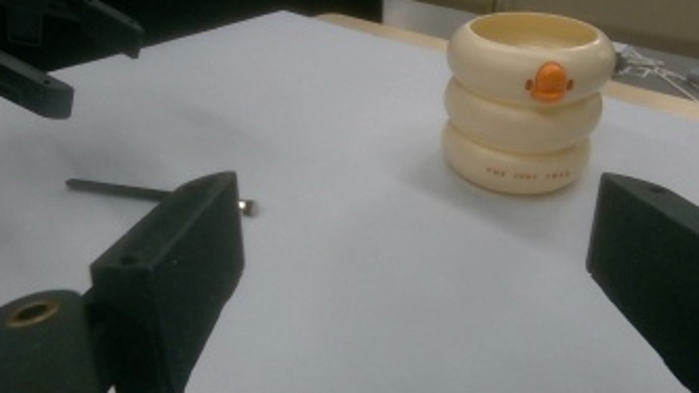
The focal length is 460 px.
From the image, the width of the cream ringed cup is estimated at 9.7 cm.
Comparing the cream ringed cup and the brush, the more distant object is the brush.
